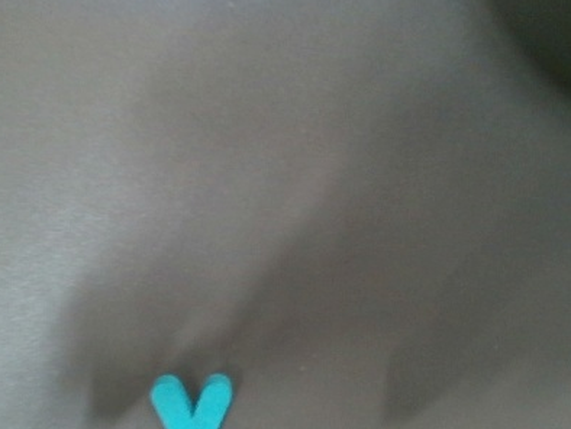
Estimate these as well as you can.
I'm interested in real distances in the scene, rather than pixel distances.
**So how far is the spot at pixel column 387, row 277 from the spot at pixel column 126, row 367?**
3.3 inches

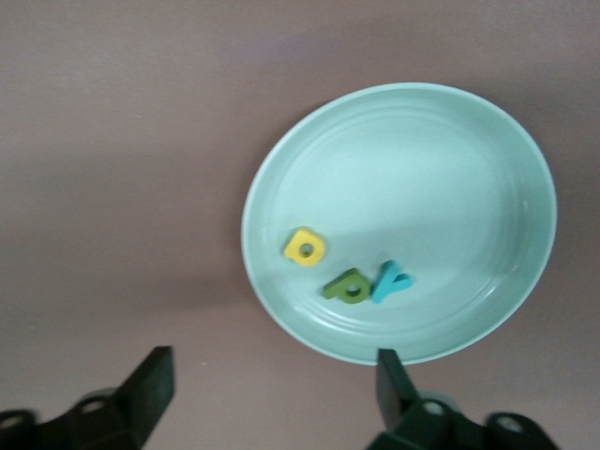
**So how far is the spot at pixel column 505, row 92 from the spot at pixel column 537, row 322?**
7.1 inches

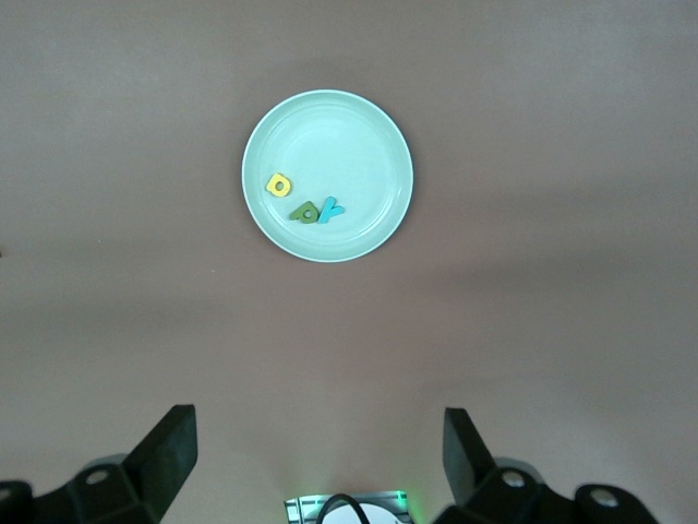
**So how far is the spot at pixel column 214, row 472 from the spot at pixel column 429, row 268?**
18.2 inches

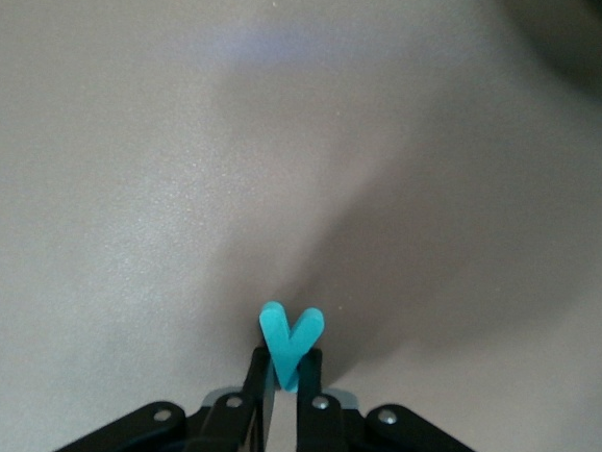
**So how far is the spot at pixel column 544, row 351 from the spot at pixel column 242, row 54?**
6.1 inches

